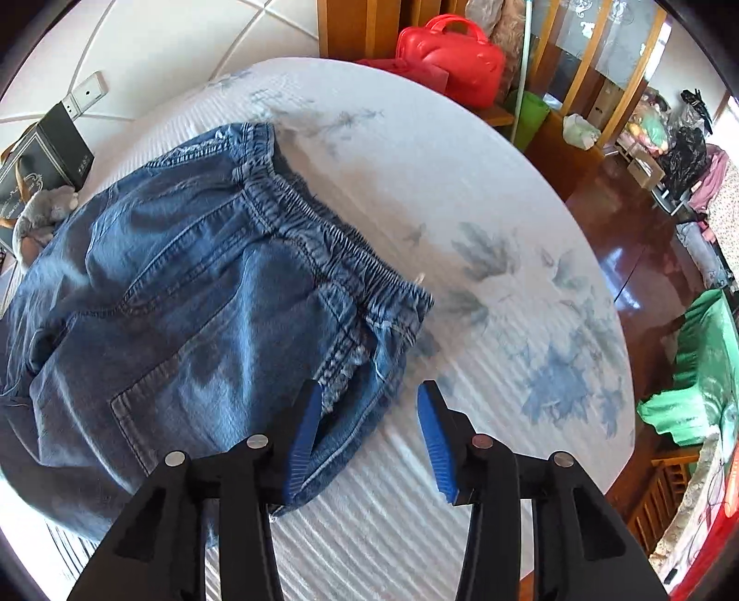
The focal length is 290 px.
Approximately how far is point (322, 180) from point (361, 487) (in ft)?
0.83

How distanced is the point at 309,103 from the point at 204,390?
1.225 feet

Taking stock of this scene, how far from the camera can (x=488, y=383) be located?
0.18 metres

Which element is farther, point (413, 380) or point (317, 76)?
point (317, 76)

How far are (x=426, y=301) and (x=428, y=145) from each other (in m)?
0.20

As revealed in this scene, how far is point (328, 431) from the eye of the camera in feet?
0.52

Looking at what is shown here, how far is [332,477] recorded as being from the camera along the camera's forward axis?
0.500 feet

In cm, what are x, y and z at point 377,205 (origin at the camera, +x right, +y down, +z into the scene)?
(0.9, -9.3, 23.4)

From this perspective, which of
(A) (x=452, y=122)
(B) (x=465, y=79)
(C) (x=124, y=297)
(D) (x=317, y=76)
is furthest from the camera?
(B) (x=465, y=79)

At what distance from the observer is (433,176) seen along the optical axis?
25.3 cm

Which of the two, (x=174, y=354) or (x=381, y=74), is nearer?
(x=174, y=354)

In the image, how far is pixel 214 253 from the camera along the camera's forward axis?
18.4cm

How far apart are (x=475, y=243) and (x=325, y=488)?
21.6cm

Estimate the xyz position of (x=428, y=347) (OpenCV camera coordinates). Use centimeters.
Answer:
(4.2, 2.4, 18.8)

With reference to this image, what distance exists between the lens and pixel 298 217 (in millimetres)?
190

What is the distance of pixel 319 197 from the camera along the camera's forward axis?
236 millimetres

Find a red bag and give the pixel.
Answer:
(448, 51)

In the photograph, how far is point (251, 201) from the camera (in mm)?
190
